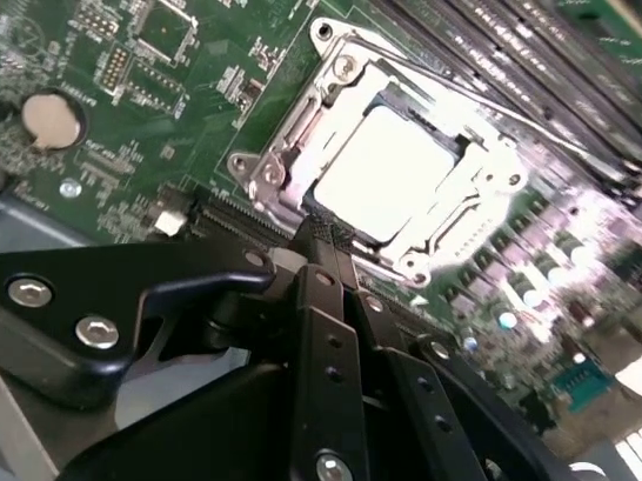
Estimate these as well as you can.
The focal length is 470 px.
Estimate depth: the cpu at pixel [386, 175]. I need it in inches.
Looks like 6.9 in.

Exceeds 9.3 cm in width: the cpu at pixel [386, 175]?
No

